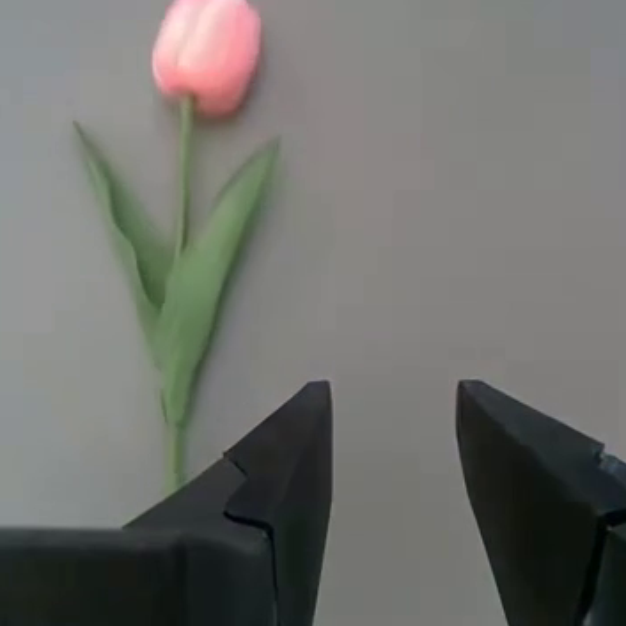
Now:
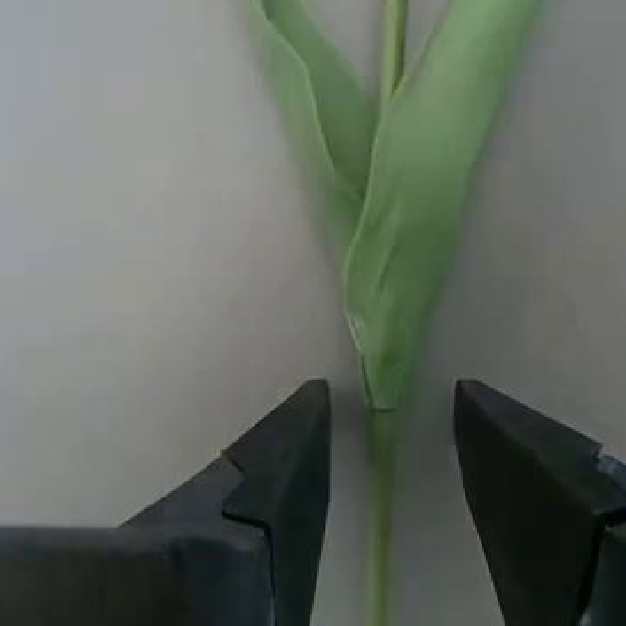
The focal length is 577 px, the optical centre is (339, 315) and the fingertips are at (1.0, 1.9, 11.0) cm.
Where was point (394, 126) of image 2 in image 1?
[178, 277]
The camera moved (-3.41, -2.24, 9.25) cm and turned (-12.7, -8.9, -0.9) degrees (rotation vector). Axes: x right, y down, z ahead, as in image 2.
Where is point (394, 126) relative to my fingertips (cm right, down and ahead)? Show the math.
Match in image 1: (178, 277)
Lens distortion: small
With the camera's turn undone = (178, 277) rotated by (12.7, 8.9, 0.9) degrees = (269, 146)
Shift in x = 269 - 394 = -125 px
Pixels from centre = 269 - 339 = -70 px
Depth = (focal length * move right - pixels from centre * move ahead) / shift = (577 * (-3.41) - (-70) * 9.25) / (-125) = (-1967.57 - (-647.5)) / (-125) = -1320.07 / (-125) = 10.6 cm
Right of the camera = (x - centre x) * depth / focal length = (394 - 339) * 10.6 / 577 = 1.0 cm
Down from the camera = (y - centre y) * depth / focal length = (126 - 315) * 10.6 / 577 = -3.5 cm
Offset = (right, down, depth) - fingertips = (1.0, -3.5, 10.6) - (1.0, 1.9, 11.0) = (0.0, -5.4, -0.4) cm
Between the fingers? no
